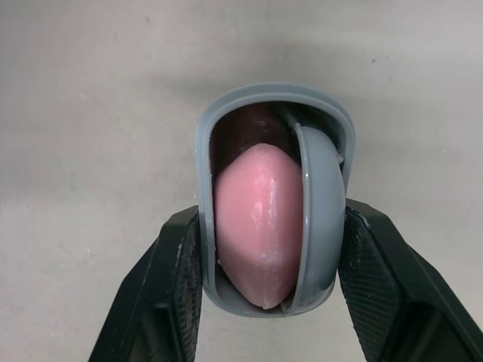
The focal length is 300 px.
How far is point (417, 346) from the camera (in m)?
0.060
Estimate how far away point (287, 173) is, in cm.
7.1
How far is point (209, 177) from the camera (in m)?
0.078
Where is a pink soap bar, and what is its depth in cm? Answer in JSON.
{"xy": [259, 190], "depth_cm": 7.0}
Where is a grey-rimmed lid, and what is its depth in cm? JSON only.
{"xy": [330, 124], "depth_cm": 8.7}
